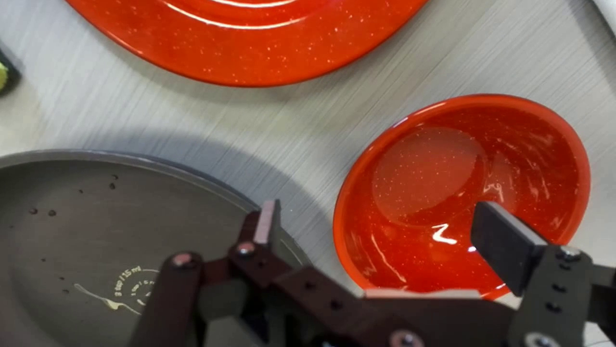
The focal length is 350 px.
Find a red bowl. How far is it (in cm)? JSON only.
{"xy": [482, 147], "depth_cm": 26.8}
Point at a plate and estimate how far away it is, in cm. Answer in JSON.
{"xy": [229, 42], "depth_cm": 21.2}
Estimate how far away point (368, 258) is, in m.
0.265
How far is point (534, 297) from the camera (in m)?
0.088
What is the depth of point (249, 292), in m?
0.112
